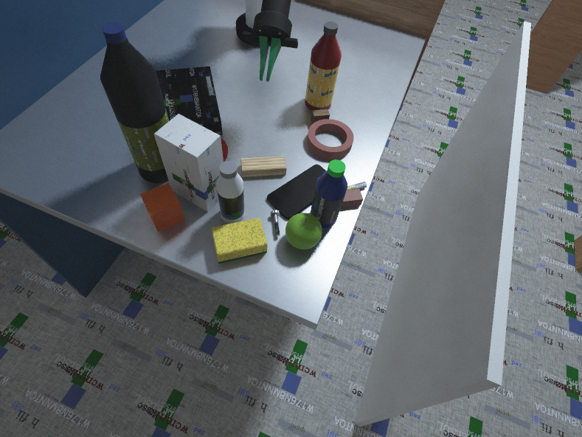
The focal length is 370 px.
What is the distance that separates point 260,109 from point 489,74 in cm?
203.7

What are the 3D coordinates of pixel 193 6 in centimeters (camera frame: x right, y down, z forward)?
(-30.9, -67.2, 116.4)

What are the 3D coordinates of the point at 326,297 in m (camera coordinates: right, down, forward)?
(0.064, 0.144, 0.667)

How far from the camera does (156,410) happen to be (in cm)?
118.0

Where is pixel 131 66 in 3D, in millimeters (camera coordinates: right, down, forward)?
(-248, -237, 572)

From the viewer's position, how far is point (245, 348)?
4.285 feet

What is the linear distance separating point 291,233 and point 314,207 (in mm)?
77

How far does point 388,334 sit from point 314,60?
87.9 centimetres

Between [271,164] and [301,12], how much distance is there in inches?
26.63

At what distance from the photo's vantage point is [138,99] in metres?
0.601

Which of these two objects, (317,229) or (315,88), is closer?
(317,229)

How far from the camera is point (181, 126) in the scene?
2.124 ft

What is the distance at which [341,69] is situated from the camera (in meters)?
1.044

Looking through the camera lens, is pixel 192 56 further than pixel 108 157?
Yes

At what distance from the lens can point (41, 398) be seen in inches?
46.19

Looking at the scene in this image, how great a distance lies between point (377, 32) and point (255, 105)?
523mm

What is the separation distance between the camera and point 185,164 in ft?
2.135

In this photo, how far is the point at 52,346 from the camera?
4.132 ft

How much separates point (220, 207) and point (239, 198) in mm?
52

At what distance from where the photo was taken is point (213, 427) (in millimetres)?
1167

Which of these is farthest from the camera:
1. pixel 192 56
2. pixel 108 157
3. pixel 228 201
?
pixel 192 56

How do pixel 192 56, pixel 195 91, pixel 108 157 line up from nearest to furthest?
pixel 108 157 → pixel 195 91 → pixel 192 56

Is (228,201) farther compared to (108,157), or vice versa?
(108,157)
